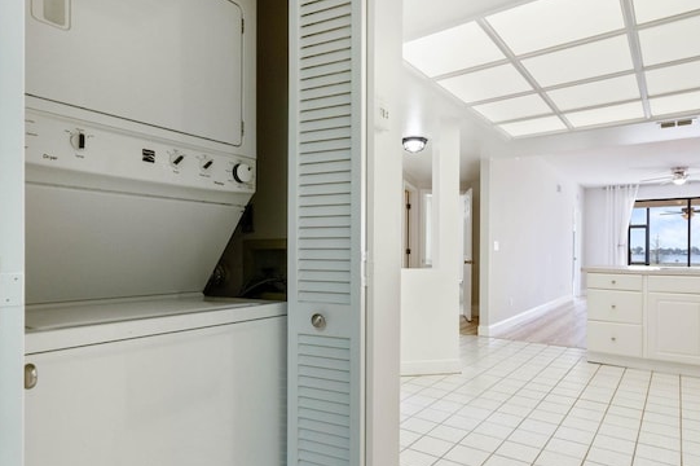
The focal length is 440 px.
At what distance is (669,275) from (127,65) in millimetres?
4222

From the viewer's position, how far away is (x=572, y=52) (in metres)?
2.72

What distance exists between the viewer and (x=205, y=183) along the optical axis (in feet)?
4.27

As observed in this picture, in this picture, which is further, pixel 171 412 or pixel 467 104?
pixel 467 104

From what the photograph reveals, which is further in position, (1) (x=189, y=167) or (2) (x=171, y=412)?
(1) (x=189, y=167)

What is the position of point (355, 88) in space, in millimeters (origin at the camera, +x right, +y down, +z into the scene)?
(16, -381, 1186)

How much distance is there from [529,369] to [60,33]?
3.91 m

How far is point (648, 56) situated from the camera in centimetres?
273

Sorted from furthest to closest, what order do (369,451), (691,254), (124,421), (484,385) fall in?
(691,254) > (484,385) > (369,451) > (124,421)

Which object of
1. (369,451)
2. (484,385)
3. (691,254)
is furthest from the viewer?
(691,254)

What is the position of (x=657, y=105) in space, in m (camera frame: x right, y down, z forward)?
(2.53, -1.04, 3.54)

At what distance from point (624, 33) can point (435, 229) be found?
1983 mm

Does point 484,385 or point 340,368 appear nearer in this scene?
point 340,368

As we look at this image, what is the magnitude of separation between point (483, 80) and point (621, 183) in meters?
7.16

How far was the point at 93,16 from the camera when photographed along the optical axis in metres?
1.05

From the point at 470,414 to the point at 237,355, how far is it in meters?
2.07

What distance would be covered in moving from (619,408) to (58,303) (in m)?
3.20

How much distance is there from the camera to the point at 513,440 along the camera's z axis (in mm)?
2357

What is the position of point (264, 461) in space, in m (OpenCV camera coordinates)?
(-0.24, 0.65, 1.24)

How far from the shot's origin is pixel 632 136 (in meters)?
4.32

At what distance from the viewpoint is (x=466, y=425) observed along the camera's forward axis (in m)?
2.59

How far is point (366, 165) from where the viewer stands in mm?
1181

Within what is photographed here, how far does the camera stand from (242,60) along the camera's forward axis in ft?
4.59
